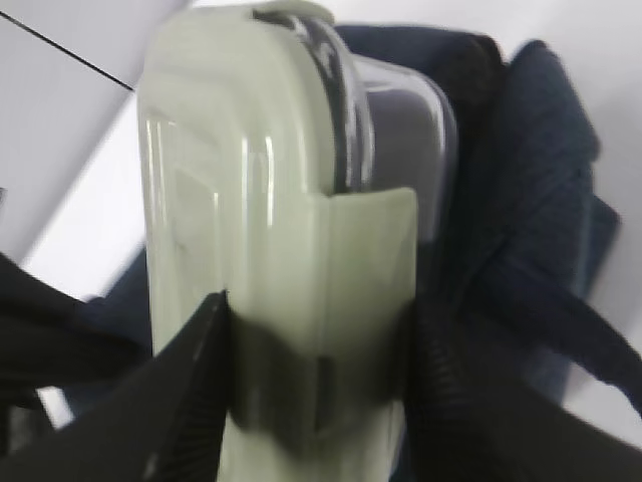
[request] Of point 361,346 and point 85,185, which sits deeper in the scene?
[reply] point 85,185
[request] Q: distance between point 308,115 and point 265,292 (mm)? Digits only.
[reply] 36
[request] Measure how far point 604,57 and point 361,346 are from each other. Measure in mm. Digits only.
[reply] 300
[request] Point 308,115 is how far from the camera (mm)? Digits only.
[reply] 93
